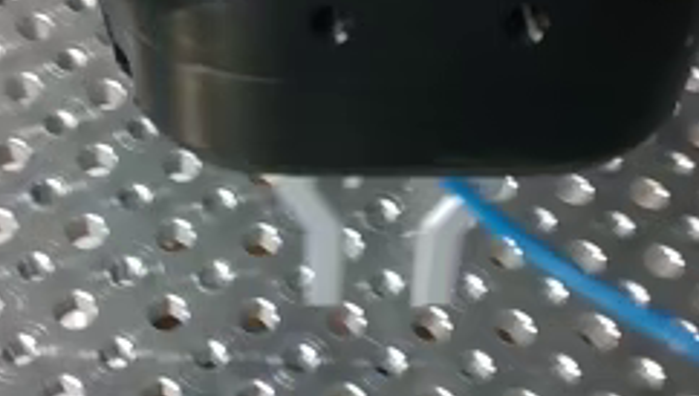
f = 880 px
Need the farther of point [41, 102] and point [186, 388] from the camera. point [41, 102]
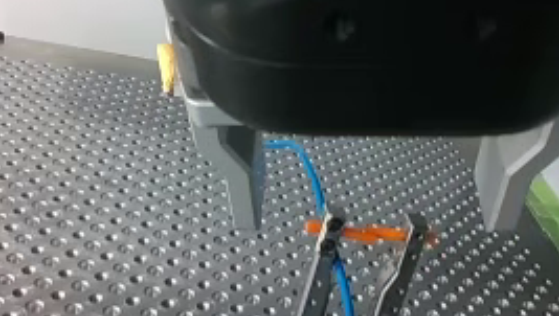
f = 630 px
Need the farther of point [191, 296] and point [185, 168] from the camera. point [185, 168]
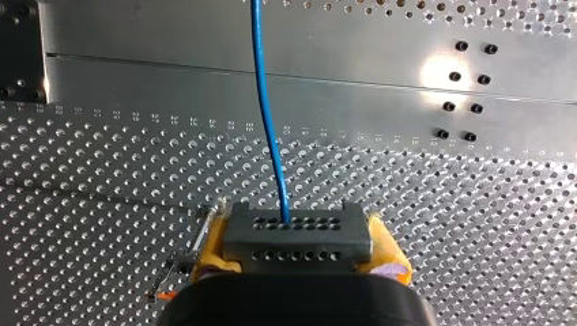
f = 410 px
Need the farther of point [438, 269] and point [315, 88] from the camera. point [438, 269]
